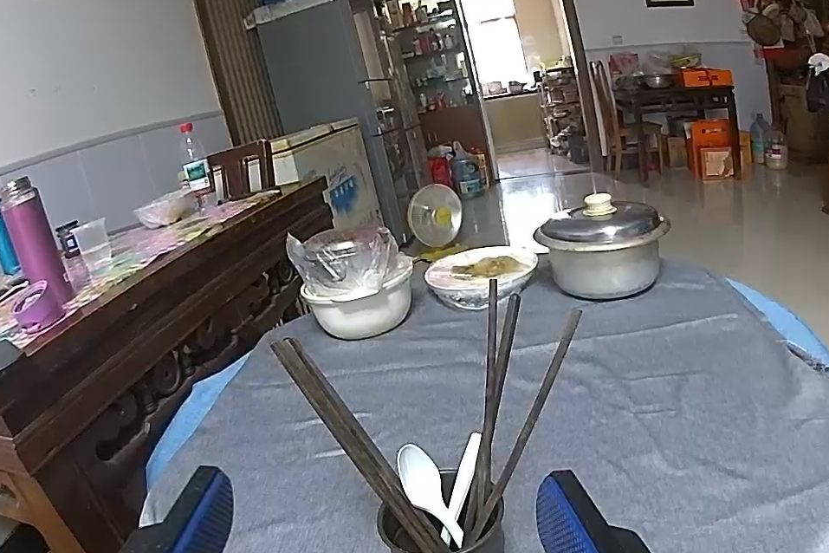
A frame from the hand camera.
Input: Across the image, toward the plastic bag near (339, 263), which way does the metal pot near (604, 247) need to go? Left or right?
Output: left
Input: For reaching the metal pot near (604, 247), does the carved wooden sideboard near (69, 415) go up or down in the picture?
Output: up
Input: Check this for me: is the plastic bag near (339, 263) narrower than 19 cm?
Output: yes
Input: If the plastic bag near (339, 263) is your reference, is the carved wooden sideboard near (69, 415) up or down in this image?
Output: down
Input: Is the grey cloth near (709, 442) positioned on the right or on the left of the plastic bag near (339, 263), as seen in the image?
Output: right
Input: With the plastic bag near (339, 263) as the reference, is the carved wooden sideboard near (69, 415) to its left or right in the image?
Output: left
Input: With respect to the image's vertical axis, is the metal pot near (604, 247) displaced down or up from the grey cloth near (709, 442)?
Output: up
